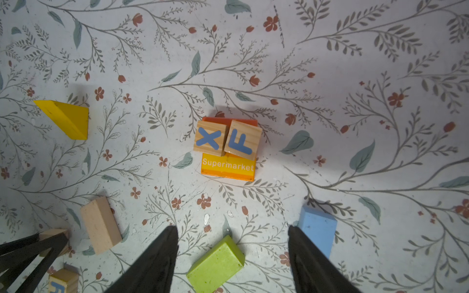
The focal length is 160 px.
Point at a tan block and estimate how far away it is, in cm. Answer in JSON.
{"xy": [96, 214], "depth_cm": 20.4}
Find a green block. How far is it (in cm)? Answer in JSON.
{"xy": [222, 261], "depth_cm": 17.2}
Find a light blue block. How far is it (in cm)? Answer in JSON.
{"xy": [318, 223], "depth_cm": 15.4}
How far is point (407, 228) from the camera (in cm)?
15.2
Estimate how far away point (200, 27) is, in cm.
19.6
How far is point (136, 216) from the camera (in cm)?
21.0
